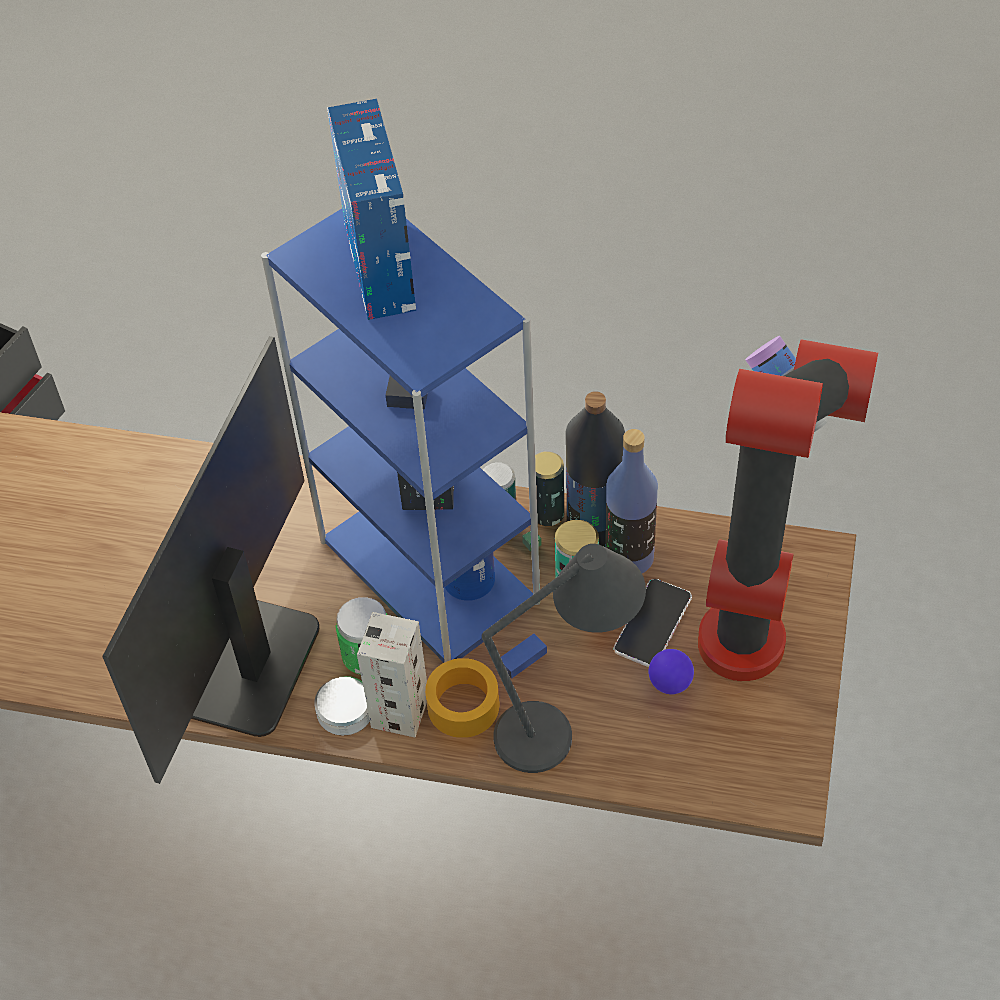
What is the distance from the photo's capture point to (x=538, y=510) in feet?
9.25

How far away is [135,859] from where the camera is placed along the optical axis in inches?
131.85

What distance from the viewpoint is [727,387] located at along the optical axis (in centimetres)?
396.6

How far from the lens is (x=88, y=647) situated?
9.020 feet

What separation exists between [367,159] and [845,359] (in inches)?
28.85

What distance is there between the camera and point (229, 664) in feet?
8.89

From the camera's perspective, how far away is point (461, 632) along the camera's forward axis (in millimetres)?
2722

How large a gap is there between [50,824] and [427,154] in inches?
75.67

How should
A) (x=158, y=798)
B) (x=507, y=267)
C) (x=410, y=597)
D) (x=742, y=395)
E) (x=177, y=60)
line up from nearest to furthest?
(x=742, y=395)
(x=410, y=597)
(x=158, y=798)
(x=507, y=267)
(x=177, y=60)

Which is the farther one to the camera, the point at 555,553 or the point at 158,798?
the point at 158,798

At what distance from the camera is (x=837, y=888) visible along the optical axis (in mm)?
3263

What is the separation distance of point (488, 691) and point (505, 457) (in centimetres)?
130.6

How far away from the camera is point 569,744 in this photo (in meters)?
2.60

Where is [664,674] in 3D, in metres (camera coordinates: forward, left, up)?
(2.616, -0.240, -0.254)

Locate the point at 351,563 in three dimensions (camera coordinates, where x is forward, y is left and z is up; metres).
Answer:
(2.805, 0.232, -0.099)

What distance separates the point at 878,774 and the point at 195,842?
1292 millimetres

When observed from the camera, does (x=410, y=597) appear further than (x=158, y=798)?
No
